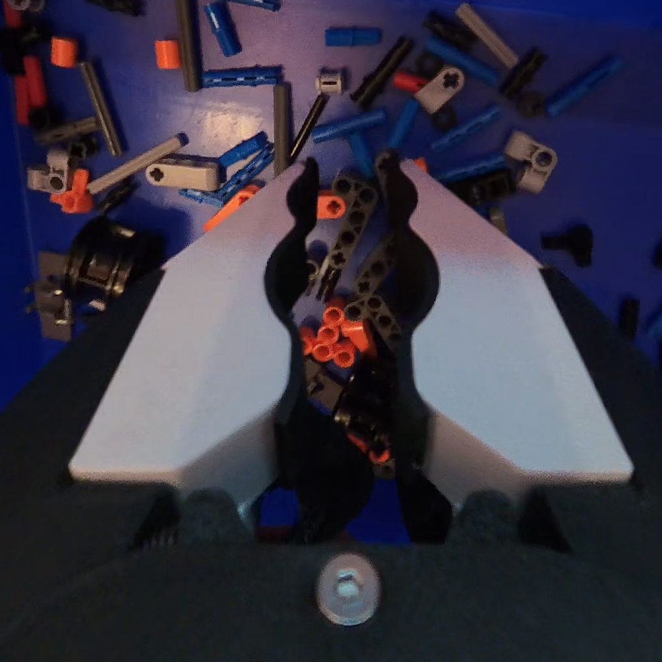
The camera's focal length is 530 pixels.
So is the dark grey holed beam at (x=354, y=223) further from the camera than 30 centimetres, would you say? No.
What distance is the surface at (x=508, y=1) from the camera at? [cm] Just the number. 12.6
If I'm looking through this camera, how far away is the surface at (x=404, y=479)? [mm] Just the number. 295
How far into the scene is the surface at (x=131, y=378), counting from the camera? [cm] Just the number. 7.8
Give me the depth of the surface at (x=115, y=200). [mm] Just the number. 182
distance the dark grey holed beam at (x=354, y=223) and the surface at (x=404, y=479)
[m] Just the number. 0.166
